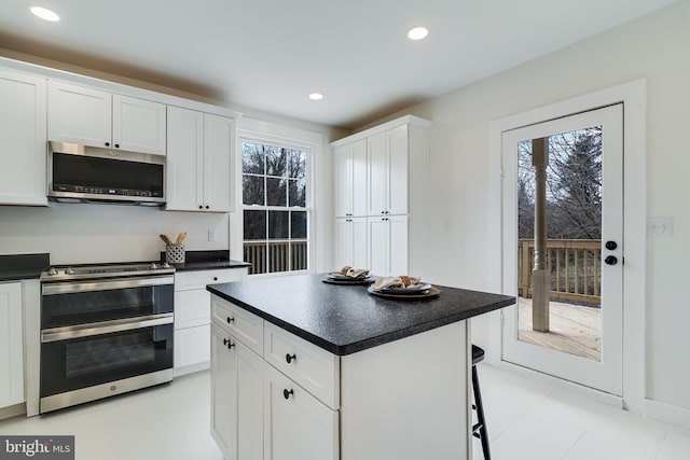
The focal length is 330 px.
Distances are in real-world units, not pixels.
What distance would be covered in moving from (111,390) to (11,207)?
5.31 feet

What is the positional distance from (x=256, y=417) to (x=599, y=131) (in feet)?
9.40

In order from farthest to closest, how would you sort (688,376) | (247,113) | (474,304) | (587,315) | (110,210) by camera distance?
(247,113) → (110,210) → (587,315) → (688,376) → (474,304)

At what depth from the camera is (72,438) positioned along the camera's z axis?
2.01 meters

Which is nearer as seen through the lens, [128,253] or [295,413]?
[295,413]

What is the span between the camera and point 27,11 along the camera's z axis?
2.12m

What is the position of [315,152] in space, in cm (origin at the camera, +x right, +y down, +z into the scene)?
(-39, -101, 436)

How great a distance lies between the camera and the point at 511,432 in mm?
2033

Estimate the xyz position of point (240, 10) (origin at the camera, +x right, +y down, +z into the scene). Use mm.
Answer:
(-659, -1394, 2119)

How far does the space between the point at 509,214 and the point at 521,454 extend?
182cm

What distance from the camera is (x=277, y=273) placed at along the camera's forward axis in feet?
13.5

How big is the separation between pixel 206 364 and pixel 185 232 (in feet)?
4.24

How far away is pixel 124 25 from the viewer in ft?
7.45

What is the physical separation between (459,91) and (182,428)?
362 centimetres

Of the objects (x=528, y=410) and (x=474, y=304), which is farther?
(x=528, y=410)

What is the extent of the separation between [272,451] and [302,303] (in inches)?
22.3

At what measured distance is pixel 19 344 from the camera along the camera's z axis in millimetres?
2209

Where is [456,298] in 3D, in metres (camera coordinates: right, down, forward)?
(0.50, 0.31, 1.51)

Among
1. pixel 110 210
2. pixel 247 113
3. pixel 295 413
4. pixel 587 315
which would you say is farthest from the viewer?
pixel 247 113

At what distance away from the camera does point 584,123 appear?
8.13 feet

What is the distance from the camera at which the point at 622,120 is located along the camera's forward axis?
90.7 inches

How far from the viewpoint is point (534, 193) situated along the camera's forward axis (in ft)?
9.20

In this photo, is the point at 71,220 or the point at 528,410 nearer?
the point at 528,410
